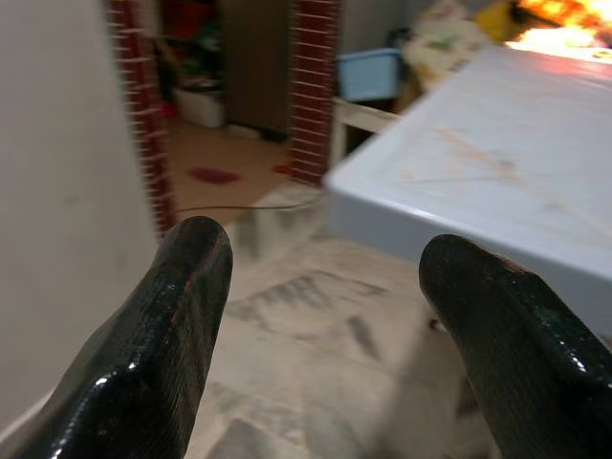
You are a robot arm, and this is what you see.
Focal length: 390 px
Input: What distance separates pixel <243, 439> from the camera?
Output: 82.4 cm.
Input: Which one is deeper in the image, pixel <556, 378> or pixel <426, 444>?
Output: Pixel <426, 444>.
Input: Estimate depth: pixel <188, 412>.
Output: 7.1 cm.
Input: Tell me the distance from the viewpoint to pixel <207, 438>.
Output: 82.2 cm.
Input: How far off is pixel <406, 413> from whoever took this picture?
Output: 87.3 cm.
Input: What's the depth of pixel <332, 404> in this frame?
Output: 88.6 cm.
Input: Estimate the true distance between pixel <406, 413> and pixel <332, 404>.
Output: 16.9 cm.
Input: Measure the straight-line distance from pixel <207, 438> to pixel <243, 439>.
Output: 7.7 cm.
